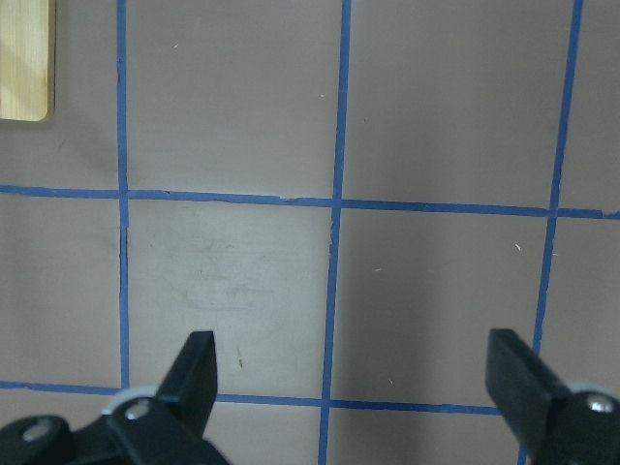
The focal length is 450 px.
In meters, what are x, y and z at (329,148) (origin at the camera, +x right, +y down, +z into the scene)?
(0.013, -0.090, 0.498)

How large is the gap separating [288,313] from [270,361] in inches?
2.47

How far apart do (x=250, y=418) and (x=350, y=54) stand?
0.434m

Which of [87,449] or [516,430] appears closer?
[87,449]

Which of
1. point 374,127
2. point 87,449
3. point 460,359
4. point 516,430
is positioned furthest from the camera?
point 460,359

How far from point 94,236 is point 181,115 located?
6.73 inches

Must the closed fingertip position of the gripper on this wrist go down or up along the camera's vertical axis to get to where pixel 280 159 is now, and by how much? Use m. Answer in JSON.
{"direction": "up", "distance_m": 0.118}

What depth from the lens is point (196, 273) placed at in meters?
0.520

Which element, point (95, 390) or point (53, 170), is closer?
point (53, 170)

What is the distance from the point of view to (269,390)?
1.764 ft

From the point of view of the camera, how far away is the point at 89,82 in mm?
492

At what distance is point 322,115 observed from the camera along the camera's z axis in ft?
1.617

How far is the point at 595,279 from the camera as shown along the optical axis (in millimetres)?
512

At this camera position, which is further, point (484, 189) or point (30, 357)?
point (30, 357)

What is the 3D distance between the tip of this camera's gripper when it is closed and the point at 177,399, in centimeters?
6.7

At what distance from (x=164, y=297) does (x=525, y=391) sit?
0.470 metres

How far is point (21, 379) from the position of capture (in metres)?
0.542

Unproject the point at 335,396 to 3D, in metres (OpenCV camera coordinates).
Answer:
(0.021, 0.197, 0.537)

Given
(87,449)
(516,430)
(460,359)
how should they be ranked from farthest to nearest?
(460,359), (516,430), (87,449)

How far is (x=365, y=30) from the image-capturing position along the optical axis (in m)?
0.480

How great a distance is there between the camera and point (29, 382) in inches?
21.34

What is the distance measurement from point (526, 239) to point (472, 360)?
0.502 feet

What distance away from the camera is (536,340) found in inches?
20.61

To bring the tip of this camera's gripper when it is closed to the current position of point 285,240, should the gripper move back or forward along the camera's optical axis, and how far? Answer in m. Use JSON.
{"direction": "forward", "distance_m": 0.353}

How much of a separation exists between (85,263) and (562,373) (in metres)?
0.568

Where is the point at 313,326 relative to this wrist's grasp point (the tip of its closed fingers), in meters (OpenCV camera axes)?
(-0.017, 0.073, 0.367)

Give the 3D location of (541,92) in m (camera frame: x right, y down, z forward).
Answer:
(0.239, -0.149, 0.485)
